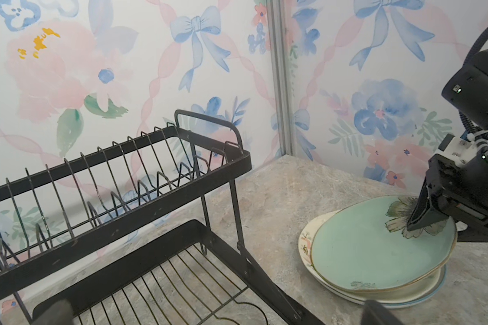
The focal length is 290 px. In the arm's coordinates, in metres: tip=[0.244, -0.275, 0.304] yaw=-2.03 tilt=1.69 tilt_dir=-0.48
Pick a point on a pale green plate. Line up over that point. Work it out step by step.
Pale green plate: pixel (366, 258)
Where the gripper would land: below the picture
Gap right in the picture ≈ 0.195 m
Gap up in the picture ≈ 0.295 m
Picture right, in the arm's axes = (cos(yaw), sin(yaw)) = (cos(-2.03), sin(-2.03)) = (-0.443, -0.896)
Picture up, in the arm's axes = (-sin(yaw), cos(yaw)) = (0.896, -0.443)
Move = gap right × picture right + gap up × picture up = 0.195 × (-0.443, -0.896) + 0.295 × (0.896, -0.443) = (0.178, -0.305) m
Target = tip + move = (0.244, -0.275) + (0.178, -0.305) = (0.422, -0.580) m
Distance to move = √(0.178² + (-0.305)²) = 0.353 m
Already lined up (within 0.02 m)? 0.353 ≥ 0.02, so no
